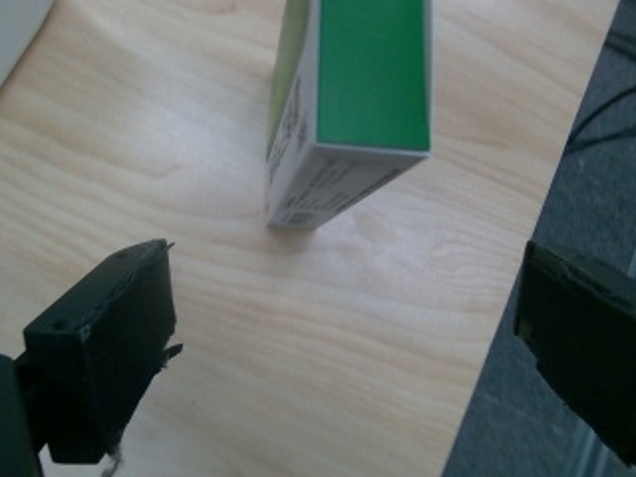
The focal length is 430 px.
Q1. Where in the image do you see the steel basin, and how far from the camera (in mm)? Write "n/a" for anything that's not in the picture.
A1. n/a

Q2. Pick the farther one: point column 90, row 330 or point column 52, row 243.
A2. point column 52, row 243

Q3. What's the length of the vector from the carton seen at column 346, row 106 to point column 223, row 50? Write "n/a" for anything that's not in the picture.
A3. 172 millimeters

